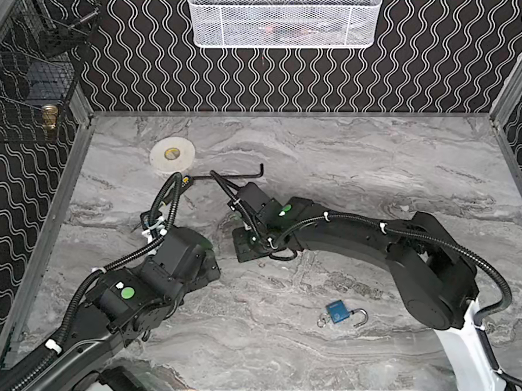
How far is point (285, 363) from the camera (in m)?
0.820
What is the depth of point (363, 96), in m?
1.220
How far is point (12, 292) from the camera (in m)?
0.934
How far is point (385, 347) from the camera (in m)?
0.839
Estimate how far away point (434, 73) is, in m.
1.166
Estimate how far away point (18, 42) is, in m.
0.950
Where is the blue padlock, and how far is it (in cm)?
(338, 311), 87.4 cm
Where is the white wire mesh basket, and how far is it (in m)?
(281, 11), 0.615 m
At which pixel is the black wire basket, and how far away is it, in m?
(20, 82), 0.956 m
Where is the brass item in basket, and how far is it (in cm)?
(49, 111), 82.6 cm
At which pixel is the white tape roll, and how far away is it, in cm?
(170, 154), 112.9 cm
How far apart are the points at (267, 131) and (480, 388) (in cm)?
76.4
